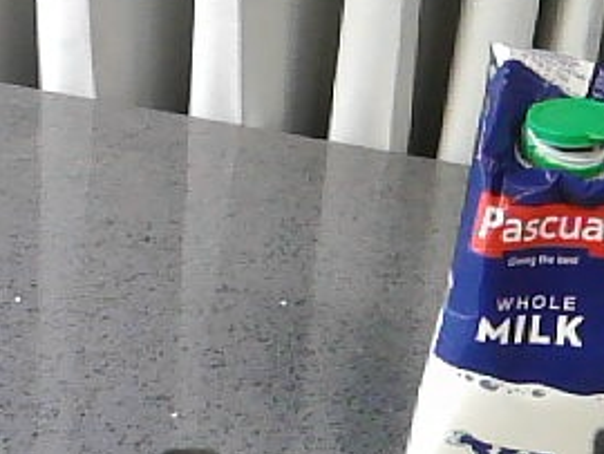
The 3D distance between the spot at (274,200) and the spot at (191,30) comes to 19.1 centimetres.
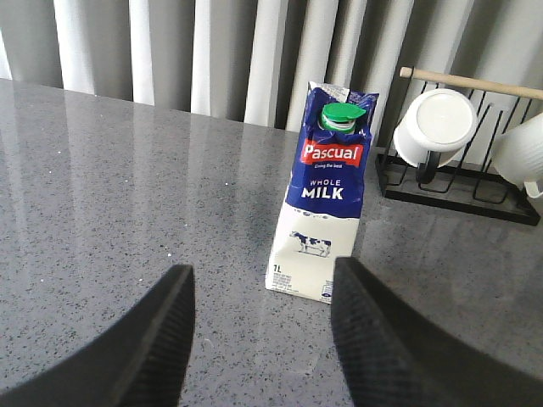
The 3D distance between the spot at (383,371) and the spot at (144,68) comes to 78.2 centimetres.
